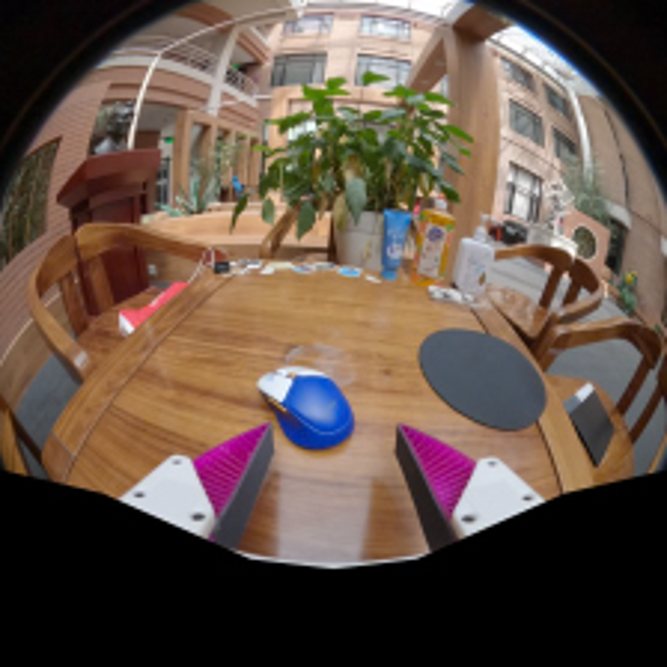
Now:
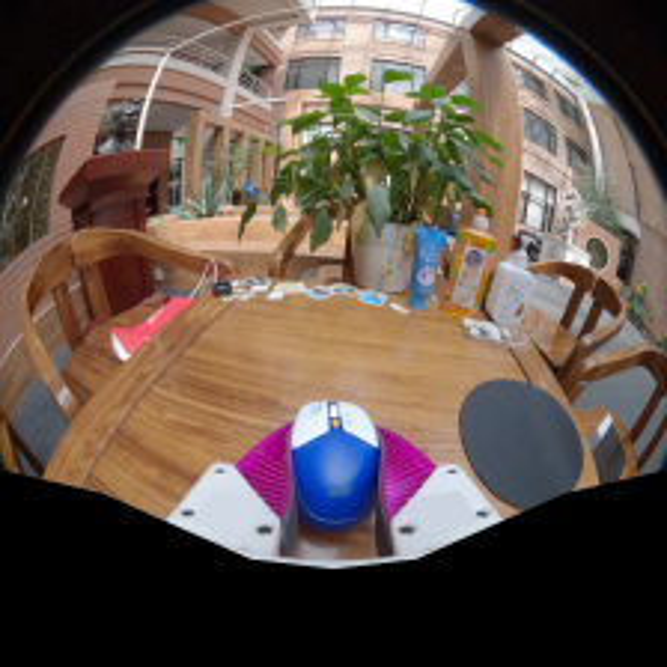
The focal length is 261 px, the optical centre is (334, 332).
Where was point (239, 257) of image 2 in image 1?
[231, 247]
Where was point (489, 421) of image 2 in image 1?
[445, 356]
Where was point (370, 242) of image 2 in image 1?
[350, 230]
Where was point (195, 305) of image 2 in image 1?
[197, 281]
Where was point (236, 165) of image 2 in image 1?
[223, 162]
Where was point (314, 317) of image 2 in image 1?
[299, 285]
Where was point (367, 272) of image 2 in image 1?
[349, 257]
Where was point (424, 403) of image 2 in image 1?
[388, 341]
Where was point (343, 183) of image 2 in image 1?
[326, 176]
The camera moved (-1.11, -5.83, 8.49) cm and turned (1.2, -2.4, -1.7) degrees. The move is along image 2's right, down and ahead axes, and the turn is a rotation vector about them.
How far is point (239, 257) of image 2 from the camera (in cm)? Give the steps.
Same point in image 1: (231, 247)
Lens distortion: too large to triangulate
Depth ~ 153.4 cm
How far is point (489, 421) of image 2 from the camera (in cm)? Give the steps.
Same point in image 1: (445, 356)
Lens distortion: too large to triangulate
Depth ~ 25.0 cm
